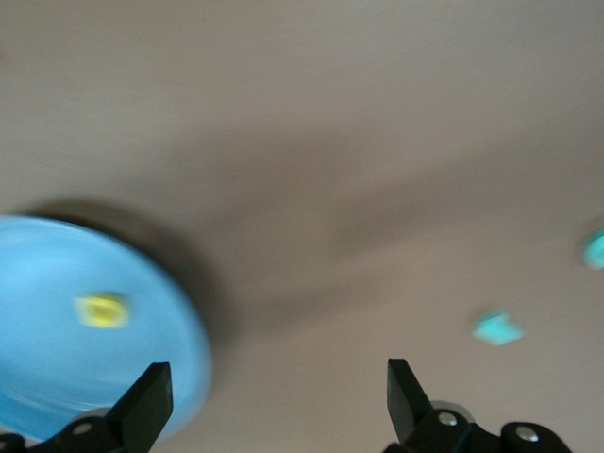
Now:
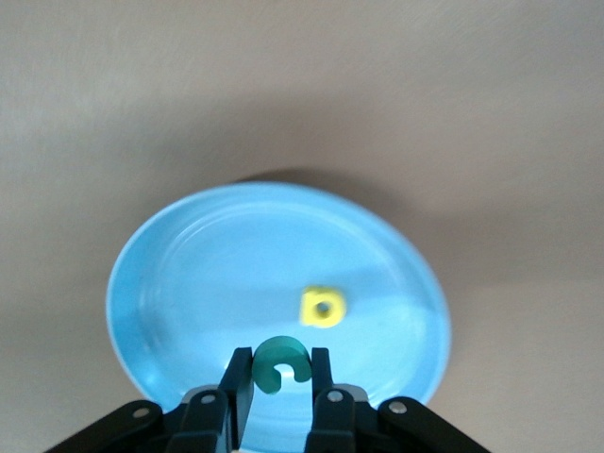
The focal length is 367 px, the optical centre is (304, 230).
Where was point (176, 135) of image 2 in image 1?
out of view
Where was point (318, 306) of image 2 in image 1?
[98, 310]
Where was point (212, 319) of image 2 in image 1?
[21, 333]
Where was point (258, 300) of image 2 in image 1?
[50, 311]
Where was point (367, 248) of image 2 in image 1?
[111, 255]
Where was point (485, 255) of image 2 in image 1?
[212, 246]
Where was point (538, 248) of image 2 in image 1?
[249, 235]
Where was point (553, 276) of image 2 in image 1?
[272, 256]
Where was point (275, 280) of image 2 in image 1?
[57, 292]
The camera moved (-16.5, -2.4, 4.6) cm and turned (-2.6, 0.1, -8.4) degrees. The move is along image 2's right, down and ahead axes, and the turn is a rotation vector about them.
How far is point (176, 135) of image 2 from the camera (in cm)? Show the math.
Match in image 1: out of view, so can't triangulate
Depth by eye ≈ 19.1 cm
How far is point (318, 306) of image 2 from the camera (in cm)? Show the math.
Match in image 1: (98, 310)
Lens distortion: small
Corrected for the turn = (98, 310) rotated by (2.6, -0.1, 8.4) degrees = (90, 262)
Shift in x = 90 − 318 = -228 px
Pixels from centre = 90 − 304 = -214 px
Depth = (focal length × move right − pixels from centre × move ahead) ÷ shift = (367 × (-16.5) − (-214) × 4.6) ÷ (-228) = (-6055.5 − (-984.4)) ÷ (-228) = -5071.1 ÷ (-228) = 22.2 cm
